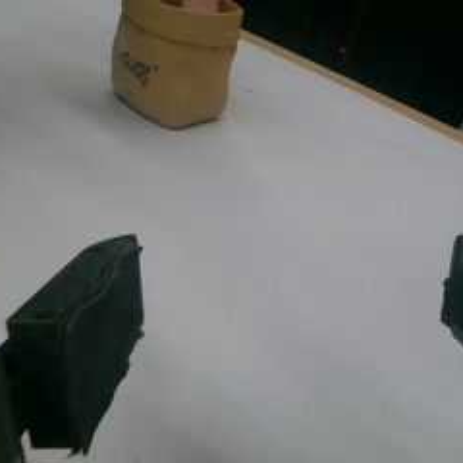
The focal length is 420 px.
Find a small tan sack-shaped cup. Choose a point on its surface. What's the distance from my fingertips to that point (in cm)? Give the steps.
Where the fingertips would meet: at (292, 255), depth ≈ 11.2 cm
Small tan sack-shaped cup: at (176, 43), depth ≈ 25.1 cm
Ahead = object depth - fingertip depth = 25.1 - 11.2 = 13.9 cm
Right of the fingertips ≈ -5.9 cm
Down from the fingertips ≈ -11.9 cm
Distance = √(ahead² + right² + down²) = √(13.9² + (-5.9)² + (-11.9)²) = 19.2 cm
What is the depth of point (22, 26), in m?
0.37
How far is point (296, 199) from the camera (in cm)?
25.6
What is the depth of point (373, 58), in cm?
173.8
